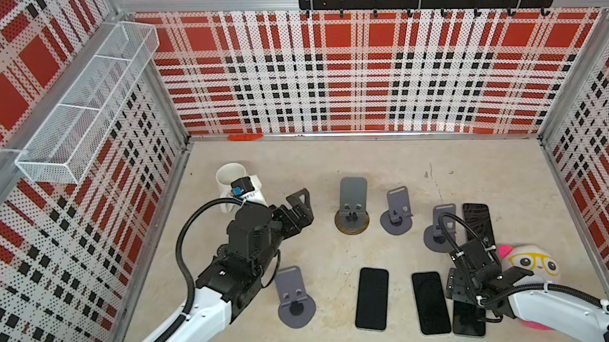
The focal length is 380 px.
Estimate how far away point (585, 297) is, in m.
0.54
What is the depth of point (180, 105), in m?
1.17
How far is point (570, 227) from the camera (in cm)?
101.8
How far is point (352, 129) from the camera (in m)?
1.29
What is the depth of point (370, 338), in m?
0.84
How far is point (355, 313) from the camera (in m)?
0.87
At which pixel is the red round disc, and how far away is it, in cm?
(240, 138), 127.3 cm
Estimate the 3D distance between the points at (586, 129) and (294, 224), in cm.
88.1
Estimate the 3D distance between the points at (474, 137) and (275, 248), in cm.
83.9
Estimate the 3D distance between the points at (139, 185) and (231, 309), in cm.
63.7
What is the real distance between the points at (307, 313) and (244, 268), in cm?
31.6
